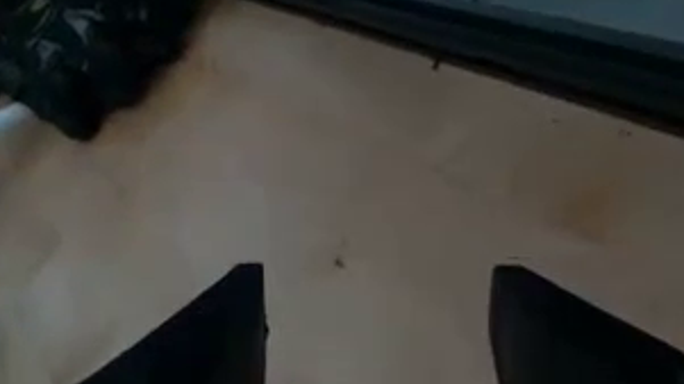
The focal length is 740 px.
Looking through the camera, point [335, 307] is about two hundred sixty-six millimetres away.
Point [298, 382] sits two hundred fifty-six millimetres from the camera.
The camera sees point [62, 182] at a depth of four hundred forty-two millimetres.
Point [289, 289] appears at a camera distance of two hundred eighty-three millimetres.
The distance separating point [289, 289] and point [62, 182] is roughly two hundred twenty-three millimetres.
